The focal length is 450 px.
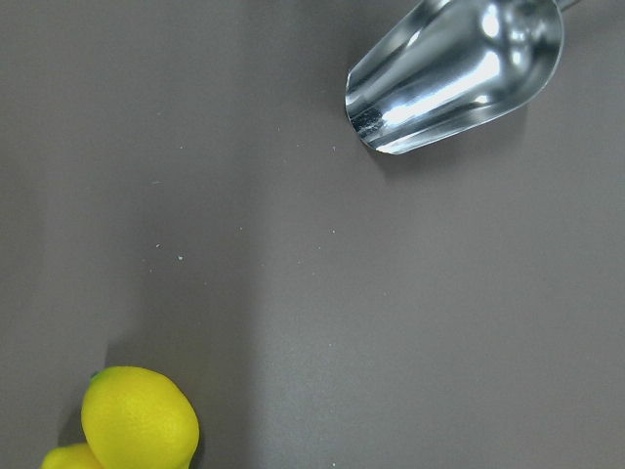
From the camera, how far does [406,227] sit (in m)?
0.344

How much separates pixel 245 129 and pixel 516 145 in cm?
20.4

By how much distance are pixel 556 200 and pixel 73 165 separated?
0.366 metres

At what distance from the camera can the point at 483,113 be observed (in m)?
0.310

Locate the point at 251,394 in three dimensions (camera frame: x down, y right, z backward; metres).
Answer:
(0.125, -0.048, -0.351)

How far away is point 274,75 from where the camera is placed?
0.338 m

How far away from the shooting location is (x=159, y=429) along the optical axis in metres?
0.297

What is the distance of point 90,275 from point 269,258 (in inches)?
5.41

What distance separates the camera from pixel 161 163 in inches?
13.43

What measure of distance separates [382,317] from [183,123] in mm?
211

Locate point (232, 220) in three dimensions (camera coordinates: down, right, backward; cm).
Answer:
(-1.0, -6.1, -34.3)

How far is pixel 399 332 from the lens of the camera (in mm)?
348

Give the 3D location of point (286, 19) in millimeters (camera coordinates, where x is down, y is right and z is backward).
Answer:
(-159, -20, -337)

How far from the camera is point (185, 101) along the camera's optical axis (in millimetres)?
339

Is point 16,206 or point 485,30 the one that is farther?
point 16,206

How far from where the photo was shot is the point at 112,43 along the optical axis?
33.7cm

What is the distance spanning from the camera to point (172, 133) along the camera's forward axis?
340mm

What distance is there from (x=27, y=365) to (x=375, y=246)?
28.4 centimetres

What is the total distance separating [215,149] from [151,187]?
5.6cm

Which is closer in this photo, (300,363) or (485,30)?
(485,30)
